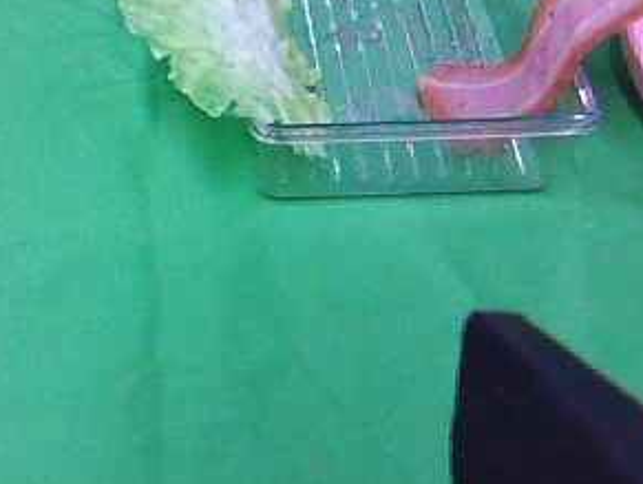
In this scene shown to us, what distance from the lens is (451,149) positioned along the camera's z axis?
1.556ft

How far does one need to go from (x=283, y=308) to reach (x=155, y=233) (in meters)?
0.061

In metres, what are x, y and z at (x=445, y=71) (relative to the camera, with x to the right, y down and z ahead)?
(0.055, -0.077, 0.498)

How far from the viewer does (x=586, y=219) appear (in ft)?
1.525

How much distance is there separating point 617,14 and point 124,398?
234 mm

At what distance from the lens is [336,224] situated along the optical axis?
1.478ft

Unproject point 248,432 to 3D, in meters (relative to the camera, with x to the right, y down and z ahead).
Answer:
(-0.026, 0.066, 0.395)

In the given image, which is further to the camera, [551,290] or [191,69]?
[551,290]

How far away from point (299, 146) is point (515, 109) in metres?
0.101

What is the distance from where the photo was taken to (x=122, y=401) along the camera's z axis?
39.6 cm

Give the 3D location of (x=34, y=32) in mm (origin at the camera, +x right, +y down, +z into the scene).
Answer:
(-135, -99, 498)

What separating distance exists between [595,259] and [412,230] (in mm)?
71

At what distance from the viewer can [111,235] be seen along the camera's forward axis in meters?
0.436

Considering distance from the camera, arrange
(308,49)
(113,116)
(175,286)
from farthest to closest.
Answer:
(308,49)
(113,116)
(175,286)

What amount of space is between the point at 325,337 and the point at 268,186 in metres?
0.072

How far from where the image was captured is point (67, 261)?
0.427 meters

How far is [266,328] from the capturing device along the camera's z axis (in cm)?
42.0

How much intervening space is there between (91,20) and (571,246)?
0.237 metres

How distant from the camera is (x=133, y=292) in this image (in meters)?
0.422

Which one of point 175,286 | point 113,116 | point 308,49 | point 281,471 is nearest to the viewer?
point 281,471

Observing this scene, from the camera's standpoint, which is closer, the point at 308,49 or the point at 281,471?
the point at 281,471

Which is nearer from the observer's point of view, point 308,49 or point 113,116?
point 113,116

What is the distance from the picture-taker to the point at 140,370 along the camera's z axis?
40.3 cm
